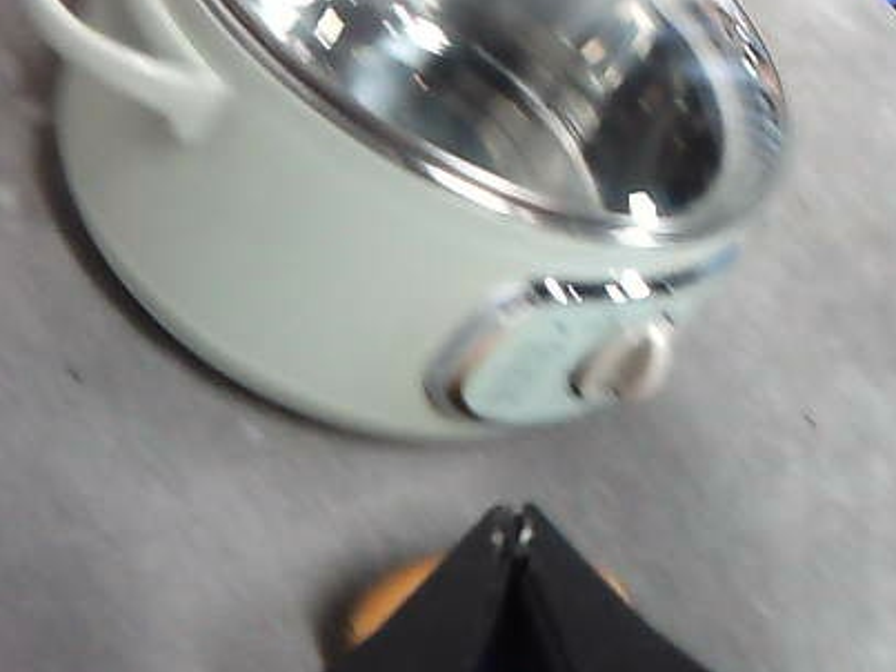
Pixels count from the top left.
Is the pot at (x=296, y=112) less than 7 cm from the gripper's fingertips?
nope
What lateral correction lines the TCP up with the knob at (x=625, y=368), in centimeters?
3.8 cm right
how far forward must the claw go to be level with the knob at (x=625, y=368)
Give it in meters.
0.198 m
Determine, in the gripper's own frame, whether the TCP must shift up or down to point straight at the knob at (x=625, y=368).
down
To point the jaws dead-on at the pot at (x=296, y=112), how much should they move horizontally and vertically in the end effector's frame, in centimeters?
5.5 cm left and 3.4 cm up
